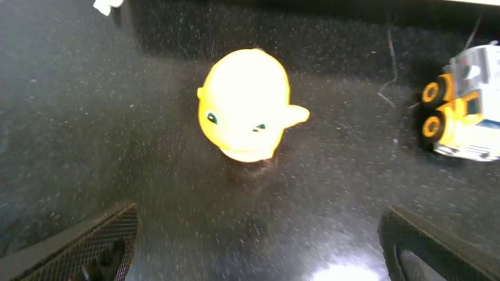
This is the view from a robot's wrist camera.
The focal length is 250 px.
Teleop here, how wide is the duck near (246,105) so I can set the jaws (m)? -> 0.067 m
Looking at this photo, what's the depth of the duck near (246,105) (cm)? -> 14.7 cm
